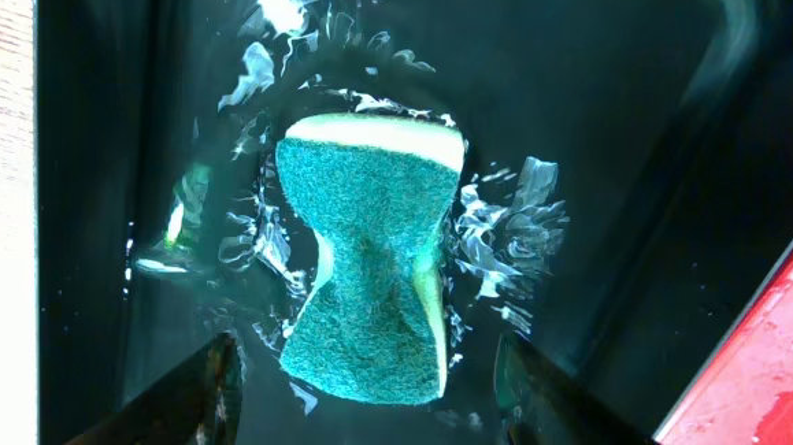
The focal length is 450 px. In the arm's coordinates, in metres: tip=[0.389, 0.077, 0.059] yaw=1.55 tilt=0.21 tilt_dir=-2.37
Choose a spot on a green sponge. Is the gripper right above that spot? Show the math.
Green sponge: at (370, 169)
Going straight down, the gripper lands at: (387, 270)
Error right in the image ~ -0.005 m
Error up in the image ~ 0.032 m
Image right, in the arm's axes = (cos(yaw), sin(yaw)) = (cos(1.55), sin(1.55)) = (0.021, 1.000)
Image up, in the arm's axes = (-sin(yaw), cos(yaw)) = (-1.000, 0.021)
Move = error right * image right + error up * image up = -0.005 * (0.021, 1.000) + 0.032 * (-1.000, 0.021) = (-0.032, -0.004) m
Goal = tip + move = (0.389, 0.077) + (-0.032, -0.004) = (0.357, 0.073) m
Distance to move = sqrt((-0.032)**2 + (-0.004)**2) = 0.032 m
Lined up (within 0.02 m)? 0.032 >= 0.02, so no
